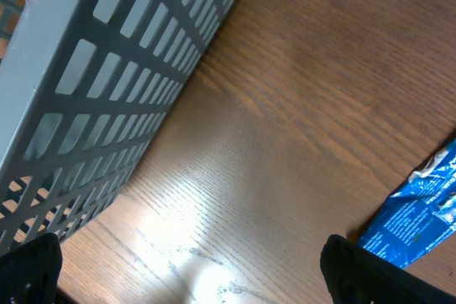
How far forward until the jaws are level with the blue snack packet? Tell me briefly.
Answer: 5.7 inches in the pointing direction.
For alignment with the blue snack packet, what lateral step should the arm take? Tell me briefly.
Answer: Roughly 9.0 inches right for the blue snack packet.
